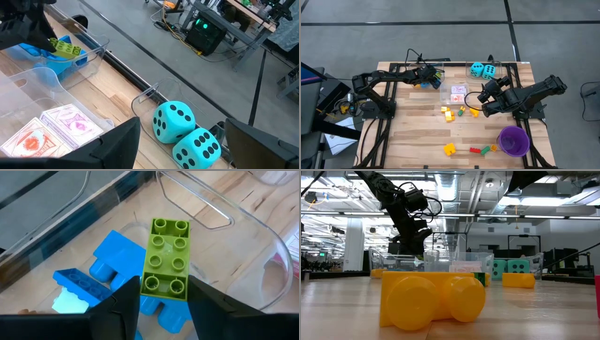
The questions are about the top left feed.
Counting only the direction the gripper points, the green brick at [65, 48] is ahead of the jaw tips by 29.4cm.
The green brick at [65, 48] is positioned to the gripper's left.
